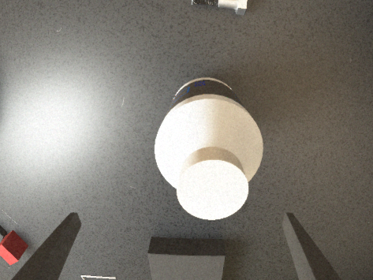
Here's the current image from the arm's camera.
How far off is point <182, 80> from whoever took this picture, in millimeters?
Somewhere near 209 mm.
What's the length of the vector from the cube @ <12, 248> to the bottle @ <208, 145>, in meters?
Around 0.356 m.
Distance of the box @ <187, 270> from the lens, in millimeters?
Estimated at 259 mm.
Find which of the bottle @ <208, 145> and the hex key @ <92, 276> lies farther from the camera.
It's the hex key.
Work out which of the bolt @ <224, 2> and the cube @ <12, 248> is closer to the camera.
The bolt is closest.
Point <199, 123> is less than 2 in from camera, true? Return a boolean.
False
